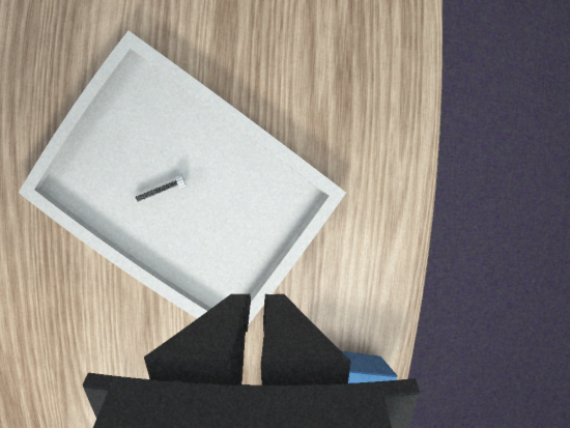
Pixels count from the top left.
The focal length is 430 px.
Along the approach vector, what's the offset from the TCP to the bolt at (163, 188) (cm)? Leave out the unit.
10.6

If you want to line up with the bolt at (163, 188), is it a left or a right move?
left

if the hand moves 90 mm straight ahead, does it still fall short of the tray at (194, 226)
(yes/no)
Yes

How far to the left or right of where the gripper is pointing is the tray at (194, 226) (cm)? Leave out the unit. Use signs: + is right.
-4.6

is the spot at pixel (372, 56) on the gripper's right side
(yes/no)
Yes

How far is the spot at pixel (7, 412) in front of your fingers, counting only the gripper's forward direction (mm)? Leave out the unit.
43

